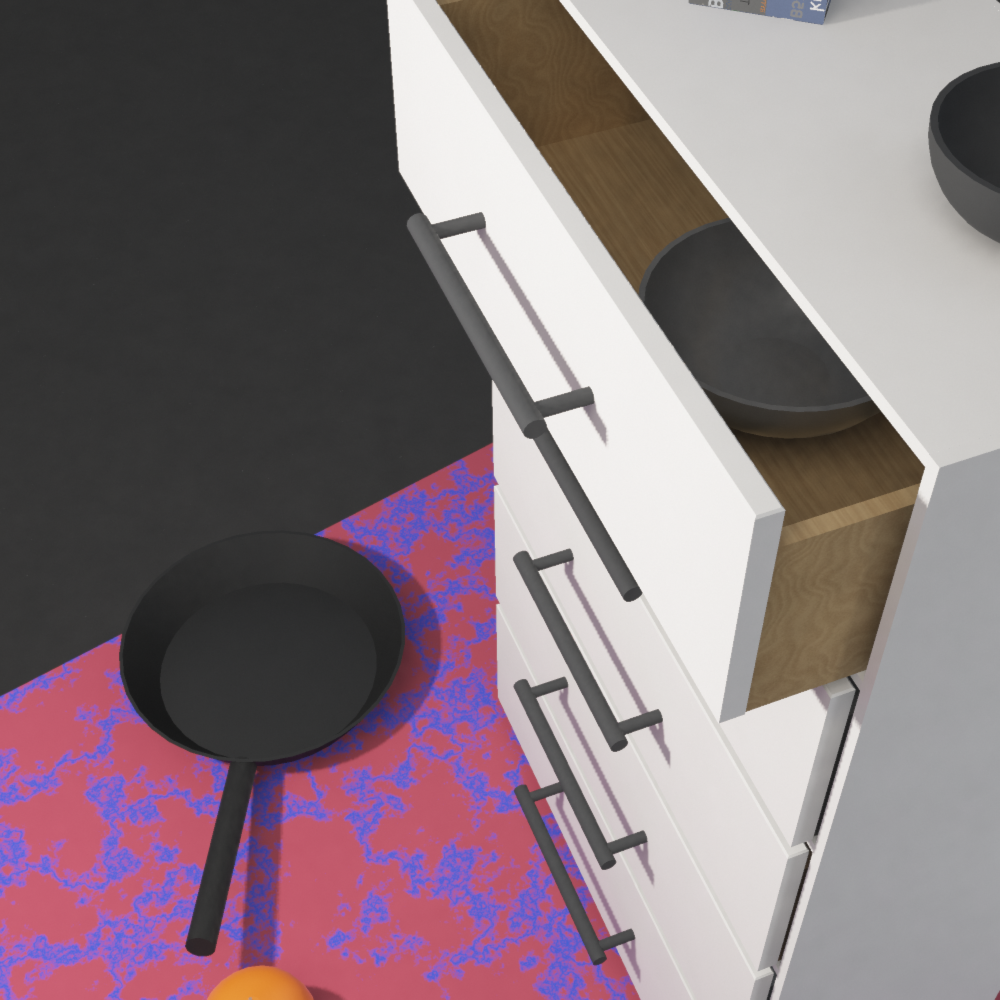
How do the pan at x=258, y=668 and the point at x=943, y=935 compare, which is closer to the camera? -> point at x=943, y=935
Given the point at x=693, y=947 and the point at x=617, y=986, return the one closer to the camera. -> point at x=693, y=947
distance camera the point at x=218, y=723
In centimeters, please. Round it. Number only. -> 130
the camera and the point at x=697, y=550 less than 30cm apart? -> No
Distance from camera to the point at x=166, y=550: does it exceed 100cm? -> Yes
From this vantage point, how far off is the point at x=245, y=738? In centimeters, please. Round it. Number only. -> 129
